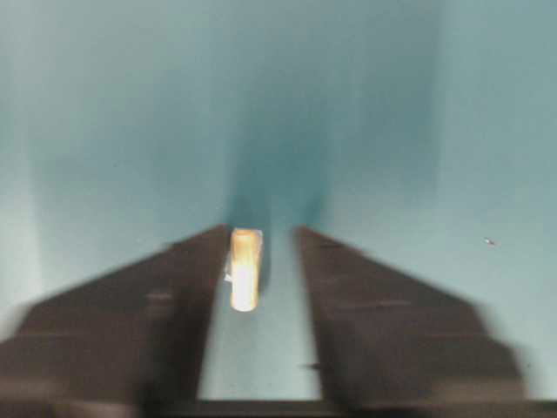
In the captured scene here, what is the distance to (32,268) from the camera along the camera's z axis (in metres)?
0.180

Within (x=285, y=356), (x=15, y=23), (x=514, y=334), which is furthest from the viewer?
(x=285, y=356)

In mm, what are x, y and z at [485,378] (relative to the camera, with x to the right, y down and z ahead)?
(29, 22, 78)

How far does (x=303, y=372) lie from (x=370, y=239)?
5.2 cm

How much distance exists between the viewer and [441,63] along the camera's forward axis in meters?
0.175

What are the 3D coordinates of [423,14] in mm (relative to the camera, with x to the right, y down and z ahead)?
(45, -61, 172)

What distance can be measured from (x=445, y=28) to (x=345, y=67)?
0.107 ft

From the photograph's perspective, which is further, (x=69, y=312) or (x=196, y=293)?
(x=196, y=293)

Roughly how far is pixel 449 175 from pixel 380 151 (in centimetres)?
2.4

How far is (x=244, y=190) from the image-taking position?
0.590 feet

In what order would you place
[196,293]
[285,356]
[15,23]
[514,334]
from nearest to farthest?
[514,334] < [196,293] < [15,23] < [285,356]

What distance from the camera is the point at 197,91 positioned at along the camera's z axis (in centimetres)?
17.2

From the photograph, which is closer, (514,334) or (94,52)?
(514,334)

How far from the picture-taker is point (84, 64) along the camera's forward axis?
167 mm

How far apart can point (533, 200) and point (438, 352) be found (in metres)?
0.129

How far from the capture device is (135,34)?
0.545ft

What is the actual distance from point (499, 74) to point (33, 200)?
0.151 m

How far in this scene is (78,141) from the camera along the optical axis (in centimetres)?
17.2

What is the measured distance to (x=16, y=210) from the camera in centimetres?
17.5

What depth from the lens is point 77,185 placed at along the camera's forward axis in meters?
0.175

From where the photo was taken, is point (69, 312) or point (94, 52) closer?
point (69, 312)

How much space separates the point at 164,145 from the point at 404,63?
0.078m

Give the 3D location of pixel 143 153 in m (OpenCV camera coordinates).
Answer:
(-0.041, -0.019, 0.175)
